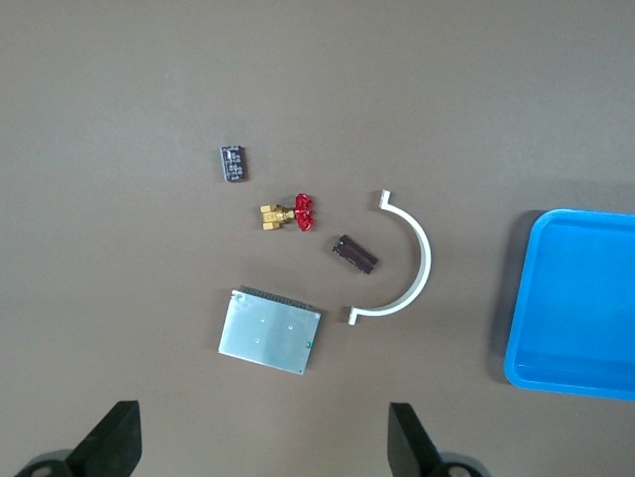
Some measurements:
Input: Left/right offset of the small dark chip seen at (348,249) with respect to the end effector (cm)? Tell me briefly.
Output: Maybe 9.1 cm right.
Input: Given the gripper's current pointing direction, how far ahead of the fingertips is the silver metal box seen at (269,331) (cm)? Tell me briefly.
Output: Something like 43.9 cm.
Input: What's the approach-axis offset to the small dark chip seen at (348,249) from the fingertips (cm)? Answer in a sentence.
Output: That'd be 43.4 cm.
Input: In the robot's wrist image, does the tool tip move up or down to aim at the small dark chip seen at (348,249)? Tell me briefly.
Output: Looks like up.
